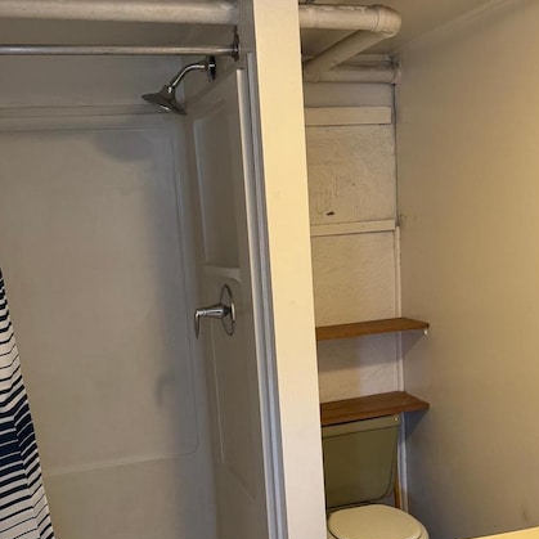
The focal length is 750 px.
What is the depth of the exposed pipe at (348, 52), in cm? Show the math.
Edges: (304, 79), (385, 33)
Physical size ≈ 30.8 cm
Apparent size = sqrt((385 - 304)^2 + (79 - 33)^2) = 93 px
Distance from the camera = focal length * physical size / apparent size = 750 * 30.8 / 93 = 248.4 cm
